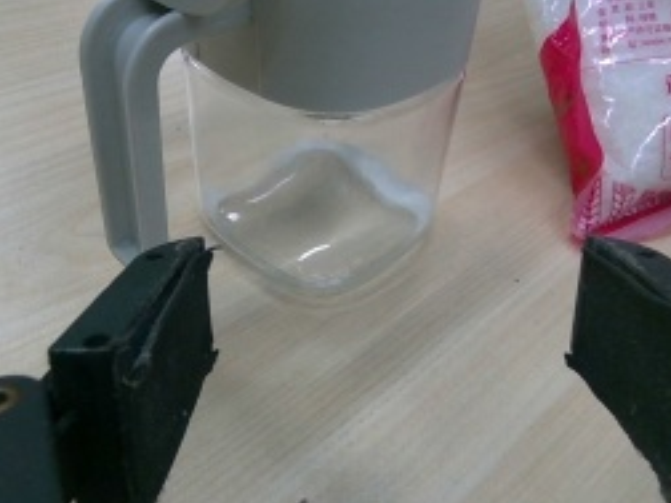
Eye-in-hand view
estimated depth of pixel (531, 166) (cm)	25
estimated depth of pixel (129, 75) (cm)	12
estimated depth of pixel (262, 387) (cm)	16
estimated depth of pixel (531, 107) (cm)	29
estimated depth of pixel (579, 190) (cm)	22
estimated depth of pixel (632, 413) (cm)	8
